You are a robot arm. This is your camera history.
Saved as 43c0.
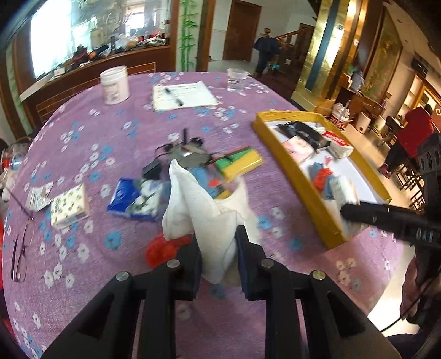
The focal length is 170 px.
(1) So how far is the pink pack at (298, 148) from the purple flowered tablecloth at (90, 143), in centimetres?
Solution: Best guess: 44.7 centimeters.
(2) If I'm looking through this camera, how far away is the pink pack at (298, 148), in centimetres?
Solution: That's 30.9 centimeters.
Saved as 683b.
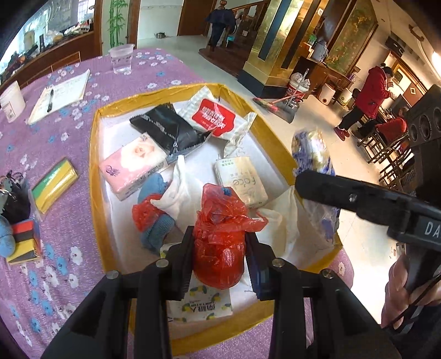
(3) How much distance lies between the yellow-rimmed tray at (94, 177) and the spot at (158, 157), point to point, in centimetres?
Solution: Straight line: 7.9 centimeters.
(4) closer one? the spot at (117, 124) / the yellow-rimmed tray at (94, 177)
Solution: The nearer one is the yellow-rimmed tray at (94, 177).
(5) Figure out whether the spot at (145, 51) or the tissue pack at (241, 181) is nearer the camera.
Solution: Should be the tissue pack at (241, 181).
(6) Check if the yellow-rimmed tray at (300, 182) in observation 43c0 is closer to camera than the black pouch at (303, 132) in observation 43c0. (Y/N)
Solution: Y
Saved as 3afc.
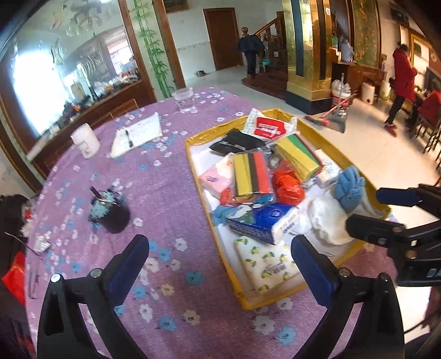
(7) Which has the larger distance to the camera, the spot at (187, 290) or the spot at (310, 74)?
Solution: The spot at (310, 74) is the farther one.
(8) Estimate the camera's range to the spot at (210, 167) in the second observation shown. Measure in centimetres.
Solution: 22.1 centimeters or so.
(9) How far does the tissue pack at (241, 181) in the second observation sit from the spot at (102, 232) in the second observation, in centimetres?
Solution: It's about 15.9 centimeters.
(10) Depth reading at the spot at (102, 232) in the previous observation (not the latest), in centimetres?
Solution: Somewhere near 12.8 centimeters.
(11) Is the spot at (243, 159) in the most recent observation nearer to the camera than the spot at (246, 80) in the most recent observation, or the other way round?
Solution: The spot at (243, 159) in the most recent observation is the nearer one.
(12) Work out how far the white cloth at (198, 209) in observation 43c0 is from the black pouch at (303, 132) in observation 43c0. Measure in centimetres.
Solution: roughly 33.8 centimeters
